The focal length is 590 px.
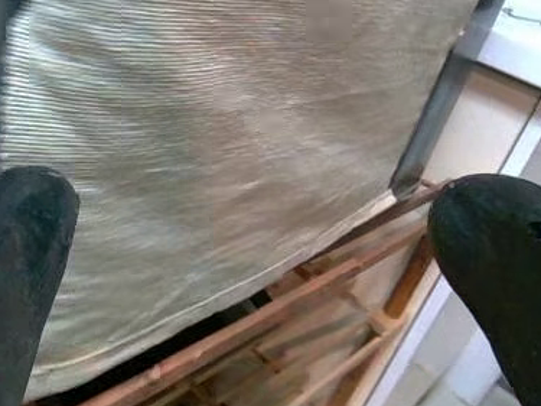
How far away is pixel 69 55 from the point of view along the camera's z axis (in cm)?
18.6

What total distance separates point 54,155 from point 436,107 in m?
0.36

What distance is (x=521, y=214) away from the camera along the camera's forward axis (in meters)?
0.08

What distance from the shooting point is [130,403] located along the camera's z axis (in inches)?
11.67

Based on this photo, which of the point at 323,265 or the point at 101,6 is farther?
the point at 323,265

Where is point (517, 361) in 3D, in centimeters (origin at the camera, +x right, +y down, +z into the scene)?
(3.5, 2.2, 8.8)

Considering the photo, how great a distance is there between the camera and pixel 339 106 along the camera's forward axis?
12.61 inches

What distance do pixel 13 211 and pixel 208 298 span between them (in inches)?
9.27

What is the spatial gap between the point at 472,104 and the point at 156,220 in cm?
49.1

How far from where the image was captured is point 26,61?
18.5cm

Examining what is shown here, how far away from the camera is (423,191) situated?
25.02 inches

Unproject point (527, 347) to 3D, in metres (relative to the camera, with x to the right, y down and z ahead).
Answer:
(0.035, 0.020, 0.086)

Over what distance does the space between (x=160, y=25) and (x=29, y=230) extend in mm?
133

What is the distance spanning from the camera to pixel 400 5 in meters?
0.32

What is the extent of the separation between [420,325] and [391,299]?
1.99 inches

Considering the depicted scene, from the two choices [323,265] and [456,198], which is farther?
[323,265]

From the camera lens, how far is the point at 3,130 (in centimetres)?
19.1

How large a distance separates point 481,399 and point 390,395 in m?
0.51

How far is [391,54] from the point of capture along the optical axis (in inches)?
13.33

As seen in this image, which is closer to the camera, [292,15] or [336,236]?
[292,15]

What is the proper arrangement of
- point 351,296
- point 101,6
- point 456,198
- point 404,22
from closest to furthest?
point 456,198, point 101,6, point 404,22, point 351,296

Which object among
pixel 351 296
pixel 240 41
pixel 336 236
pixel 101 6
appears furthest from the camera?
pixel 351 296

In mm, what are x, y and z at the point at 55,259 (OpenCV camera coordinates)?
(-35, 9, 93)
